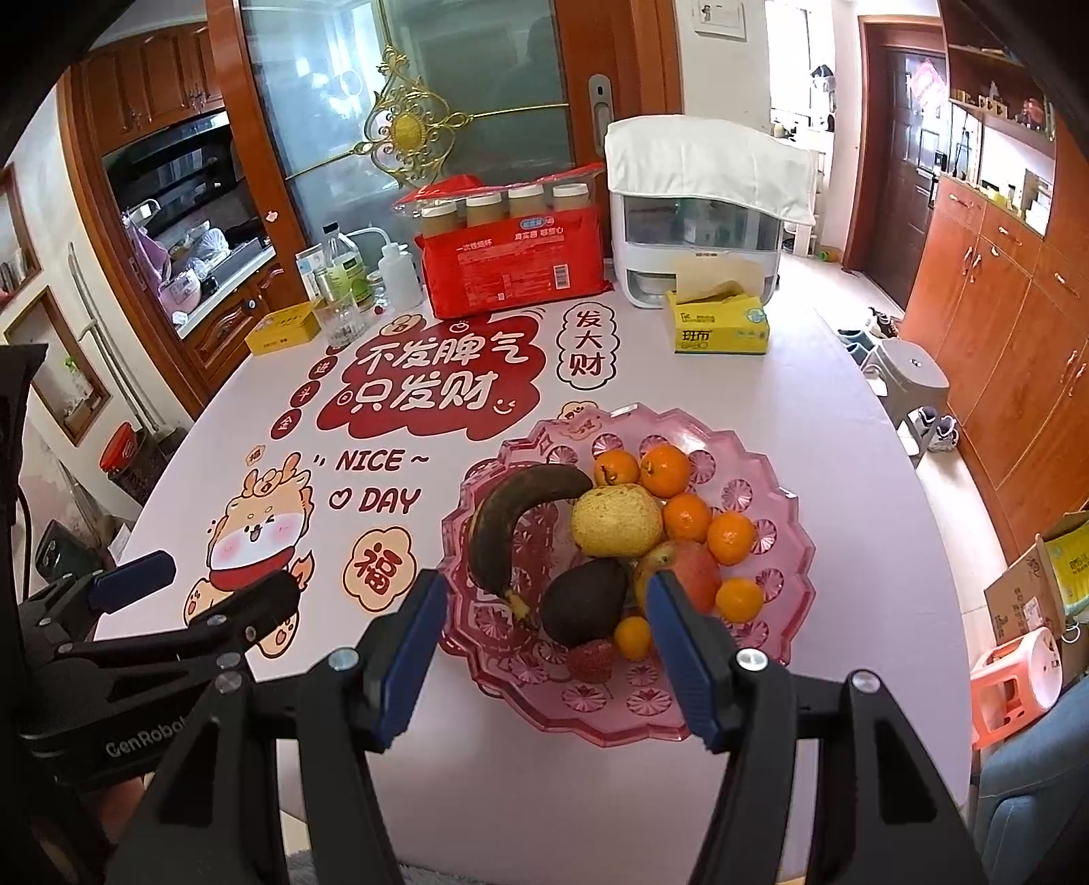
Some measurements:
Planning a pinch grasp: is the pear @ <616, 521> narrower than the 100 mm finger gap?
Yep.
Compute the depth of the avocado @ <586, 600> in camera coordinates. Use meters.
0.274 m.
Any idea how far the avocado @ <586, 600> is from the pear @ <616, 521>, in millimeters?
62 mm.
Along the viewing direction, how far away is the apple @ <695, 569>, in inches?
10.7 in.
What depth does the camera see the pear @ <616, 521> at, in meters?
0.299 m.
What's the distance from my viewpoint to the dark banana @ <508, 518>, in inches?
12.1 in.
